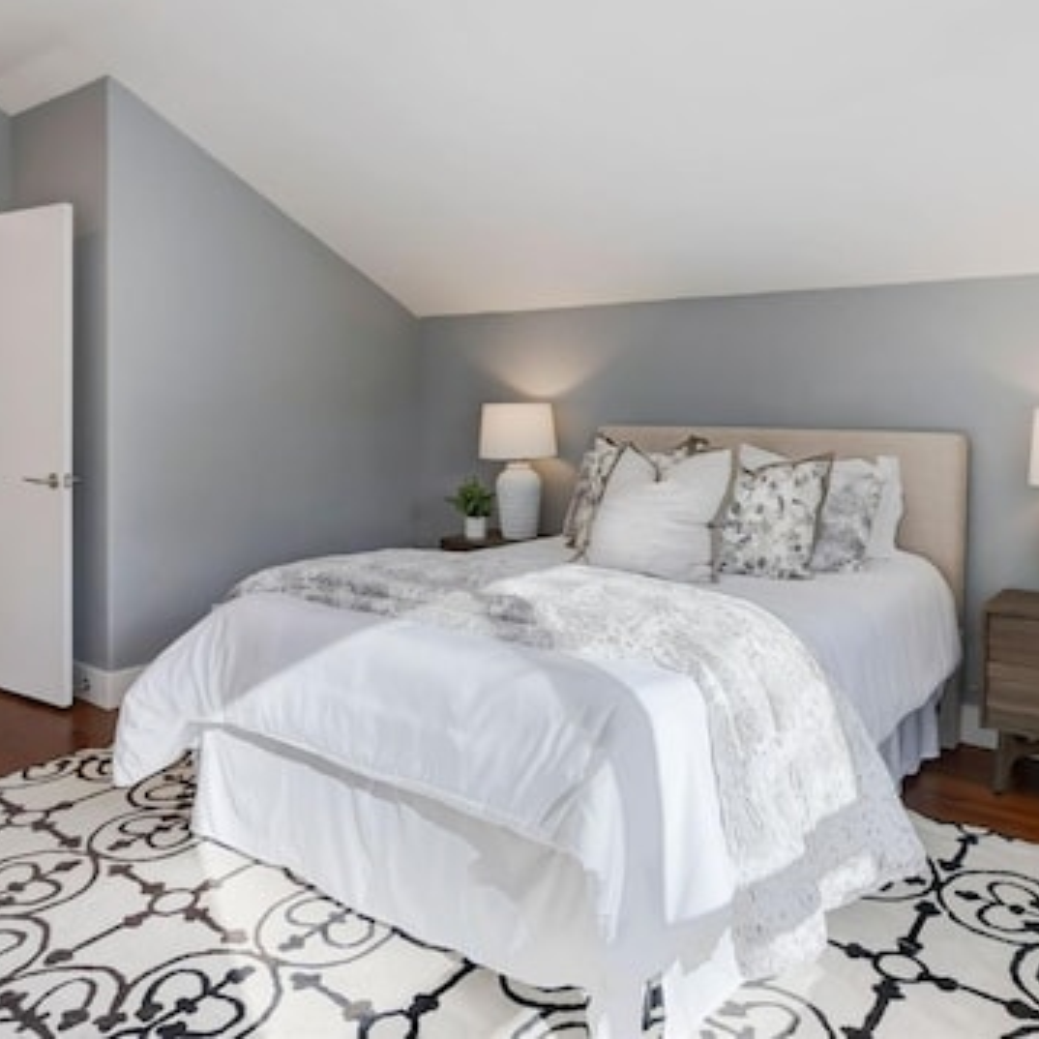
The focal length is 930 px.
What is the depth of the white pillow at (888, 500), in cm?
350.6
